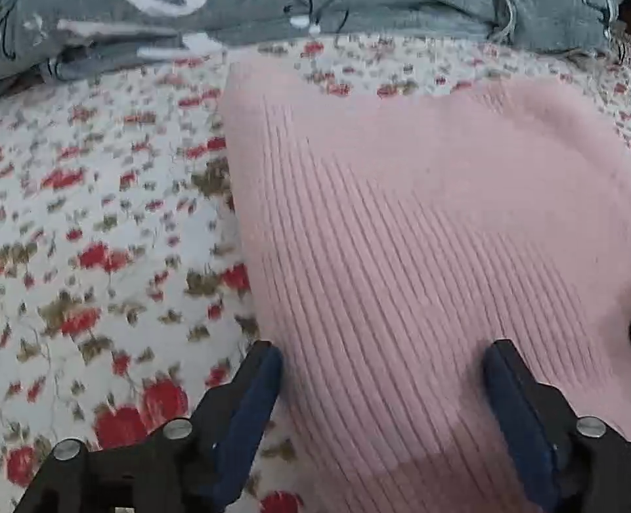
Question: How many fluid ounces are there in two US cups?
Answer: Two US cups hold 16 US fluid ounces.

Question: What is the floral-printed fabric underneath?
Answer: The floral fabric is under the pink knit item and the grey-blue cloth.

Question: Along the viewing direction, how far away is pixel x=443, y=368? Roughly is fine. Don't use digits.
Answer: one hundred six millimetres

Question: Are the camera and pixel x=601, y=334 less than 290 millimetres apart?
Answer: yep

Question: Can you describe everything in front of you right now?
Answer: A pink ribbed knit item is spread out on a white fabric surface printed with red flowers and green-brown leaves. Behind it lies some bunched grey-blue fabric with white and dark markings. My two dark gripper fingers reach into the bottom of the view.

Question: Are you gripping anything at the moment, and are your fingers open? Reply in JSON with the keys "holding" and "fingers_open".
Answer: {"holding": null, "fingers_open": true}

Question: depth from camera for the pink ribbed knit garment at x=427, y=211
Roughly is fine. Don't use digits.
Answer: one hundred forty millimetres

